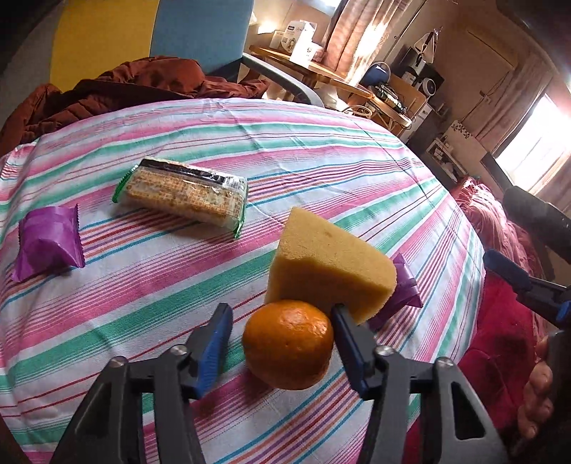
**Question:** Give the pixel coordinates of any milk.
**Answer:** Milk not found

**Question:** Can you see the orange?
**Answer:** Yep

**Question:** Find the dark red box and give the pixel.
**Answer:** Not in this picture

**Question:** What is the distance between the camera and pixel [252, 278] (millimetres)? Roughly is fine.
**Answer:** Approx. 149 mm

